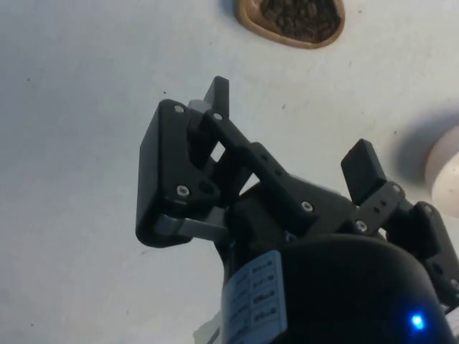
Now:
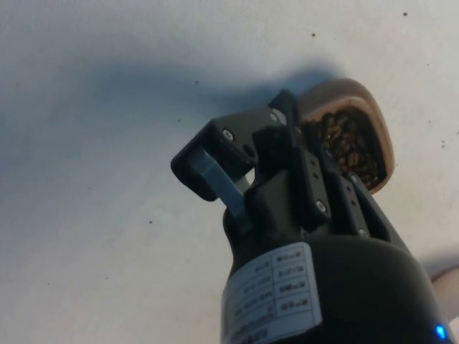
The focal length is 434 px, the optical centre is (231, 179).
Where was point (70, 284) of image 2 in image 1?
[112, 161]
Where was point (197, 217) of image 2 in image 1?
[199, 87]
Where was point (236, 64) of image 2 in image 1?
out of view
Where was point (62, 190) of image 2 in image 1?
[90, 67]
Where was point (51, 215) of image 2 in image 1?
[86, 92]
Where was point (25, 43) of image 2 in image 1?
out of view
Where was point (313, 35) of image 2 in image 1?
out of view
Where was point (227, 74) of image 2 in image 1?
out of view
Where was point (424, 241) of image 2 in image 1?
[411, 98]
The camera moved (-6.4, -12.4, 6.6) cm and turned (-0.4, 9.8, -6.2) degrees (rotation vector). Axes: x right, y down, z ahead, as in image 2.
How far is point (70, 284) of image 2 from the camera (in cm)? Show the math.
In image 1: (112, 161)
Lens distortion: small
With the camera's turn undone = (112, 161) rotated by (0.4, -9.8, 6.2) degrees = (31, 139)
Shift in y = 139 - 284 = -145 px
Pixels from centre = 139 - 179 = -40 px
Depth = (focal length * move down - pixels from centre * move ahead) / shift = (434 * (-12.4) - (-40) * 6.6) / (-145) = (-5381.6 - (-264)) / (-145) = -5117.6 / (-145) = 35.3 cm
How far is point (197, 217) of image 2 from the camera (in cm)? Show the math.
In image 1: (199, 87)
Lens distortion: small
With the camera's turn undone = (199, 87) rotated by (0.4, -9.8, 6.2) degrees = (133, 74)
Shift in y = 74 - 217 = -143 px
Pixels from centre = 74 - 179 = -105 px
Depth = (focal length * move down - pixels from centre * move ahead) / shift = (434 * (-12.4) - (-105) * 6.6) / (-143) = (-5381.6 - (-693)) / (-143) = -4688.6 / (-143) = 32.8 cm
